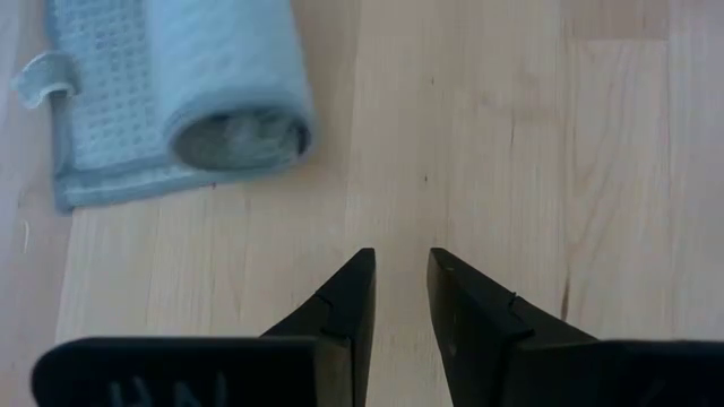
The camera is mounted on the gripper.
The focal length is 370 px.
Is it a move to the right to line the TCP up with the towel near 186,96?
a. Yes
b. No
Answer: b
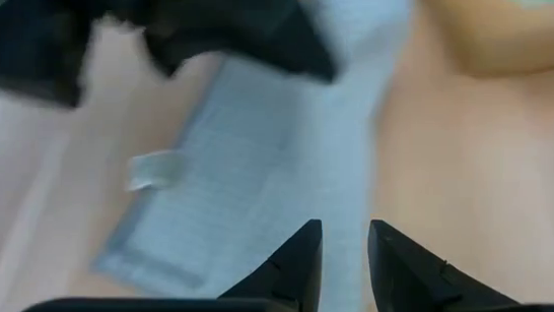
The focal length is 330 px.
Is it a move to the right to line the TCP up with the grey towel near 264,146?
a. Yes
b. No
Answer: b
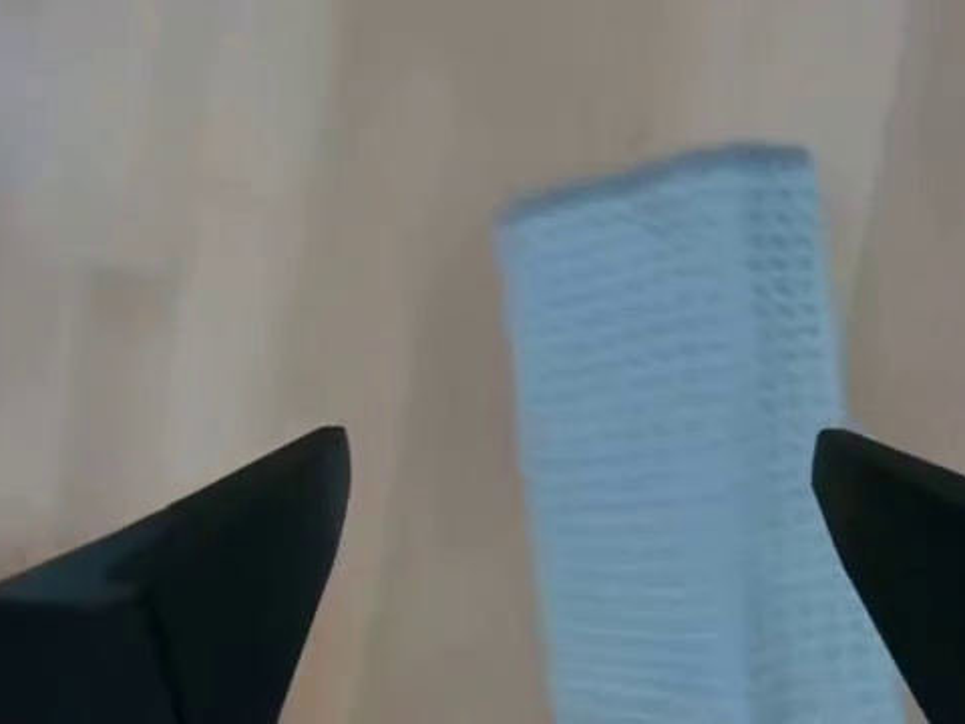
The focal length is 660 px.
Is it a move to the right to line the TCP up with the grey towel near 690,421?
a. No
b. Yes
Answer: b
